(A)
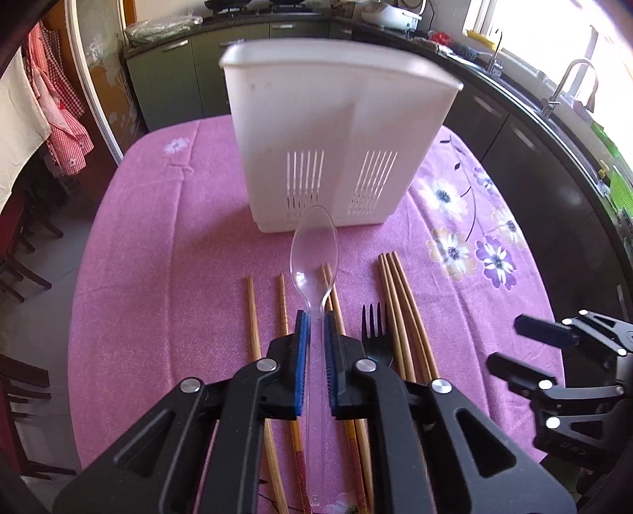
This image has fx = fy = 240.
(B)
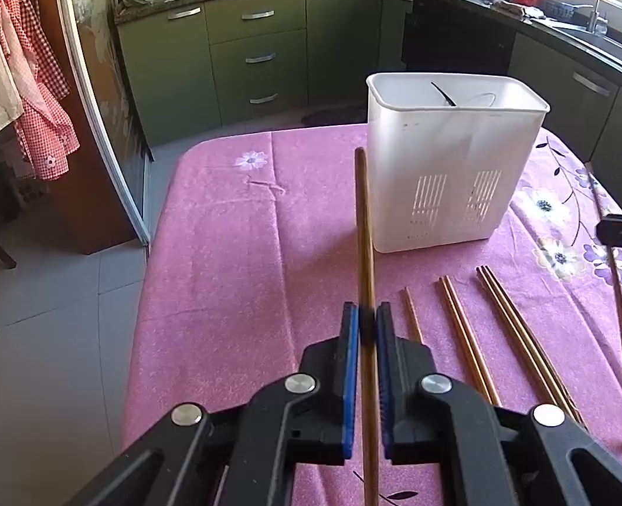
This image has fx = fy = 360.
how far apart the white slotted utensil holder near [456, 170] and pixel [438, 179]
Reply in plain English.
The estimated distance from pixel [438, 179] to the white slotted utensil holder near [456, 170] is 1.7 cm.
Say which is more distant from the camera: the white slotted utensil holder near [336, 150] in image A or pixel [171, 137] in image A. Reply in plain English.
Measured from the camera, the farther of the white slotted utensil holder near [336, 150] in image A and pixel [171, 137] in image A is pixel [171, 137] in image A.
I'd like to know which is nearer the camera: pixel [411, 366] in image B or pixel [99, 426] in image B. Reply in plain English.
Looking at pixel [411, 366] in image B and pixel [99, 426] in image B, the camera sits closer to pixel [411, 366] in image B.
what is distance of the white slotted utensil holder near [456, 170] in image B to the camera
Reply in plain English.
The distance from the camera to the white slotted utensil holder near [456, 170] in image B is 26.6 cm.
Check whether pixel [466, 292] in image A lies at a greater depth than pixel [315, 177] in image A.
yes
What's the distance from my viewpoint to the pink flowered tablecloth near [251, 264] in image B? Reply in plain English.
The pink flowered tablecloth near [251, 264] in image B appears at a camera distance of 34.7 cm.
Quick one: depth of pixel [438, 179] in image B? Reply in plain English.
In camera coordinates, pixel [438, 179] in image B has a depth of 27.2 cm.
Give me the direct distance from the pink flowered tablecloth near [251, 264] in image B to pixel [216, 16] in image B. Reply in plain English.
Pixel [216, 16] in image B lies at a distance from the pink flowered tablecloth near [251, 264] in image B of about 146.9 cm.
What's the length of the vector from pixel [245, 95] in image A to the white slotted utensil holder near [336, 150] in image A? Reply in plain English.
distance from pixel [245, 95] in image A to the white slotted utensil holder near [336, 150] in image A is roughly 6.8 cm
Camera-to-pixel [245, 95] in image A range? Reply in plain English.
In camera coordinates, pixel [245, 95] in image A has a depth of 10.0 cm.
